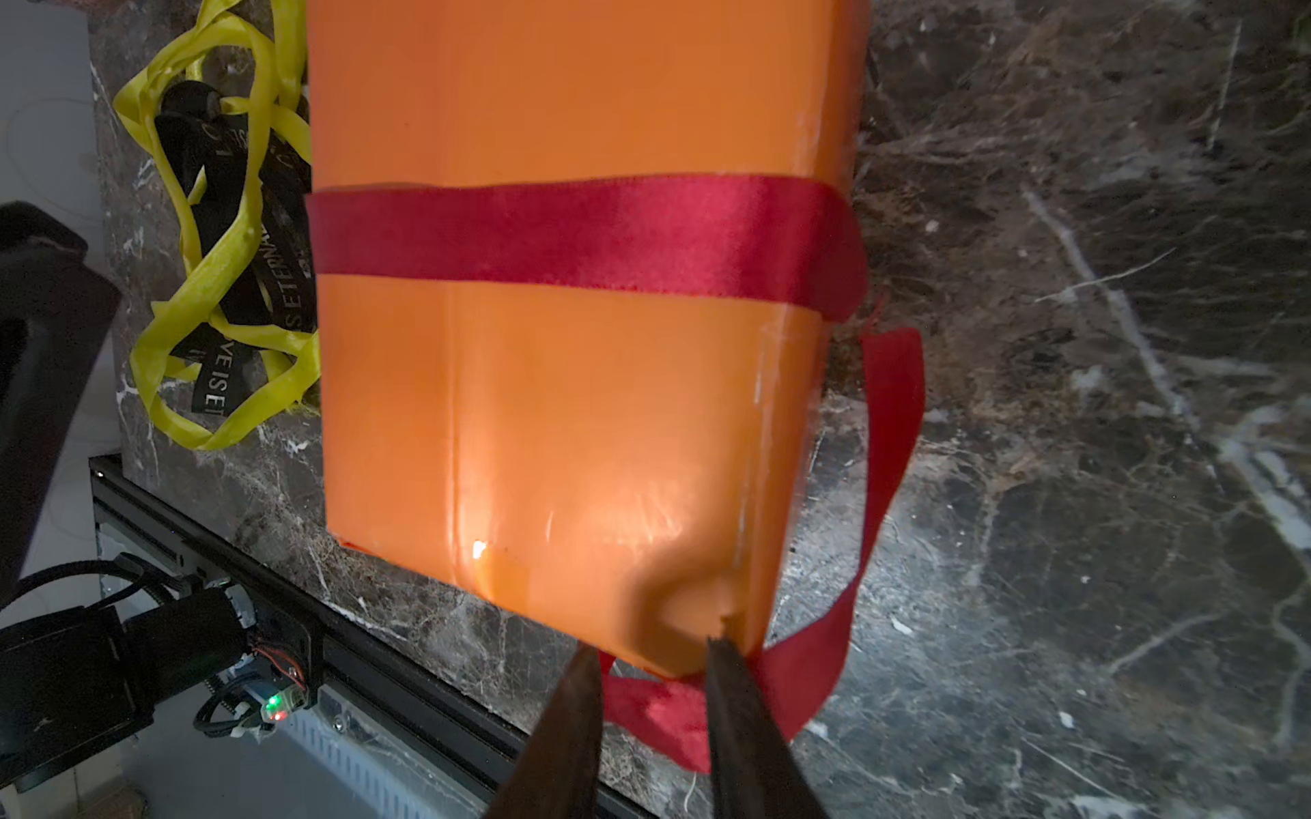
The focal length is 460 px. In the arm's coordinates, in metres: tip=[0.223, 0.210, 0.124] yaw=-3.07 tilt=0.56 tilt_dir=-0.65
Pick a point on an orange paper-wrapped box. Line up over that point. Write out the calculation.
Orange paper-wrapped box: pixel (568, 426)
Spot straight below the gripper: (664, 654)
Offset right in the picture ≈ -0.023 m
Offset up in the picture ≈ 0.046 m
Picture right, in the arm's axes = (cos(yaw), sin(yaw)) = (cos(-3.07), sin(-3.07)) = (-0.997, -0.072)
Picture up, in the arm's axes = (-sin(yaw), cos(yaw)) = (0.072, -0.997)
Move = offset right × picture right + offset up × picture up = -0.023 × (-0.997, -0.072) + 0.046 × (0.072, -0.997) = (0.026, -0.044) m
Target = tip + move = (0.223, 0.210) + (0.026, -0.044) = (0.249, 0.166) m
Distance to move = √(0.026² + (-0.044)²) = 0.051 m
Lined up already (within 0.02 m)? 0.051 ≥ 0.02, so no
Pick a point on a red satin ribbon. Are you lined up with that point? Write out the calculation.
Red satin ribbon: pixel (568, 233)
Spot straight below the gripper: (664, 654)
Offset right in the picture ≈ -0.021 m
Offset up in the picture ≈ 0.084 m
Picture right, in the arm's axes = (cos(yaw), sin(yaw)) = (cos(-3.07), sin(-3.07)) = (-0.997, -0.072)
Picture up, in the arm's axes = (-sin(yaw), cos(yaw)) = (0.072, -0.997)
Move = offset right × picture right + offset up × picture up = -0.021 × (-0.997, -0.072) + 0.084 × (0.072, -0.997) = (0.027, -0.082) m
Target = tip + move = (0.223, 0.210) + (0.027, -0.082) = (0.250, 0.128) m
Distance to move = √(0.027² + (-0.082)²) = 0.086 m
Lined up (within 0.02 m)? 0.086 ≥ 0.02, so no
